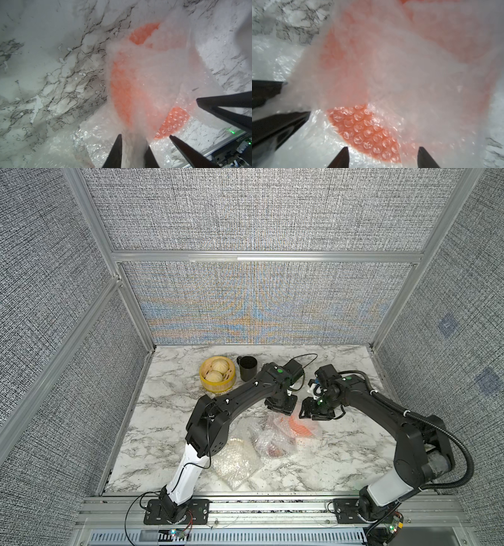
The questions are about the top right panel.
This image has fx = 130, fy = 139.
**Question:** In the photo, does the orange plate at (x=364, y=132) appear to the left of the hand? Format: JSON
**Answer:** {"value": true}

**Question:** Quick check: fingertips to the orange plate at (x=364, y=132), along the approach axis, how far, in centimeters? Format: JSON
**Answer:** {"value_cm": 5.4}

